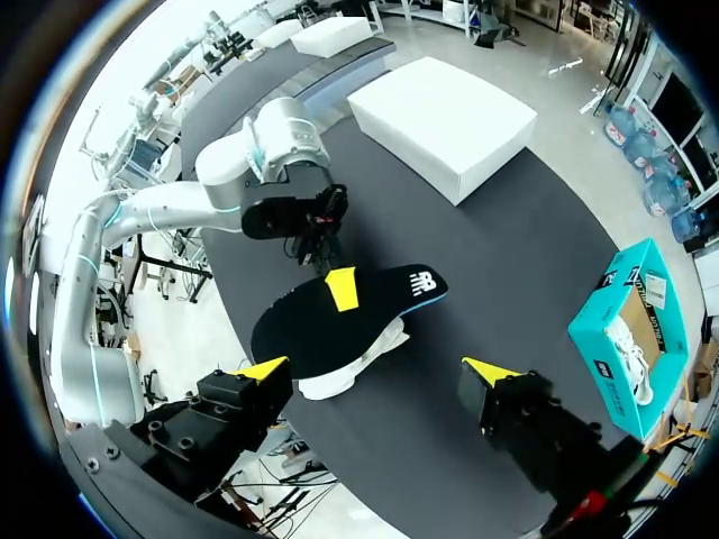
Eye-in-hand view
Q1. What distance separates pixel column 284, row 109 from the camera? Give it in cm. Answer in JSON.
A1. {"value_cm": 28.4}

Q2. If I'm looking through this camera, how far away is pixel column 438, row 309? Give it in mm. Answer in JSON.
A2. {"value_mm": 484}

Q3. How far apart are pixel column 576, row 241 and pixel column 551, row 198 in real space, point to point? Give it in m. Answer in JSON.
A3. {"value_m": 0.129}

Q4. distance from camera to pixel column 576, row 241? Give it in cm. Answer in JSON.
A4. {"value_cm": 42.3}

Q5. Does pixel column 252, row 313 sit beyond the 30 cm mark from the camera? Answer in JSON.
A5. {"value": true}

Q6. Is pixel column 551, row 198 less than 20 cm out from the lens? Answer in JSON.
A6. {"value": false}

